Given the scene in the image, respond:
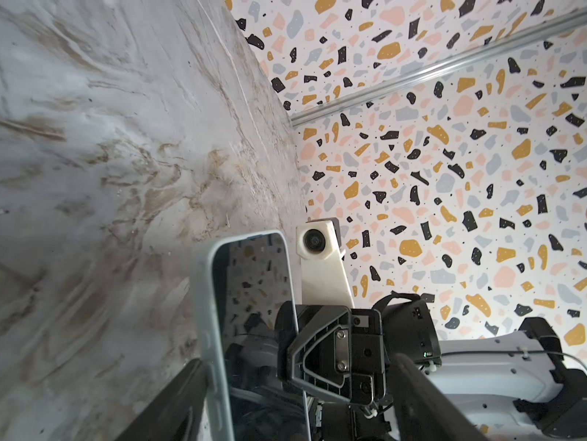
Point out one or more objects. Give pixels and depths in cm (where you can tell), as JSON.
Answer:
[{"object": "pale grey phone case", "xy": [204, 306]}, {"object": "screen", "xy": [254, 290], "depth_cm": 12.0}]

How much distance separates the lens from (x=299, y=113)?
2.948 ft

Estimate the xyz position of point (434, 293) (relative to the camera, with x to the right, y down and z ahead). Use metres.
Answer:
(0.438, 0.213, 0.750)

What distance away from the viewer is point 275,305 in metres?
0.14

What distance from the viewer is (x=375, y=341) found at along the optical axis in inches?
7.75

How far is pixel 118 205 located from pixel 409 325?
27.8 centimetres

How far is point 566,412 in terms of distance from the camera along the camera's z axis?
0.24 meters

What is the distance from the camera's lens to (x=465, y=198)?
0.76 metres

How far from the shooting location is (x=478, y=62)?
0.77 meters

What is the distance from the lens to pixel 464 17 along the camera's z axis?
2.105 ft

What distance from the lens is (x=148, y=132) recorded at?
21.8 centimetres

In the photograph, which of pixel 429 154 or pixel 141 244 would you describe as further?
pixel 429 154

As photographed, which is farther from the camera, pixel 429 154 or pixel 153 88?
pixel 429 154

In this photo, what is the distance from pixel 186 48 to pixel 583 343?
3.603 ft

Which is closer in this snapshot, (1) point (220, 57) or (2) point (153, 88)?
(2) point (153, 88)

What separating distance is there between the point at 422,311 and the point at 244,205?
259 mm

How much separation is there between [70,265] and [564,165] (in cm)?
108.0

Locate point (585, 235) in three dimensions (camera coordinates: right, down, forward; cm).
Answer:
(82.0, 3.9, 67.7)
